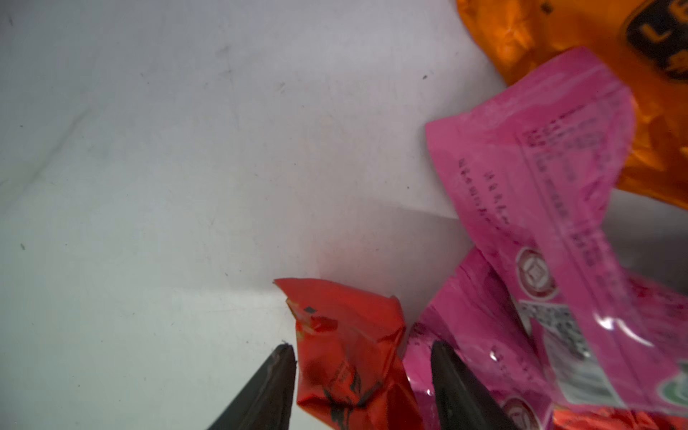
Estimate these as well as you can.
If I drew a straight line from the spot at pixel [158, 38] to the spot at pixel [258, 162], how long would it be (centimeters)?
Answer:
5.8 centimeters
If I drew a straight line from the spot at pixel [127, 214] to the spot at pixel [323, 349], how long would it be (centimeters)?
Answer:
10.9 centimeters
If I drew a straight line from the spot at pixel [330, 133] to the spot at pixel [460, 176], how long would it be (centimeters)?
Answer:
5.3 centimeters
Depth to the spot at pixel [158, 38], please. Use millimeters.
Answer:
95 millimeters
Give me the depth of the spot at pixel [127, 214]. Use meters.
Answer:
0.114 meters
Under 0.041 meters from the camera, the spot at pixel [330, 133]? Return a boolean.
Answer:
false
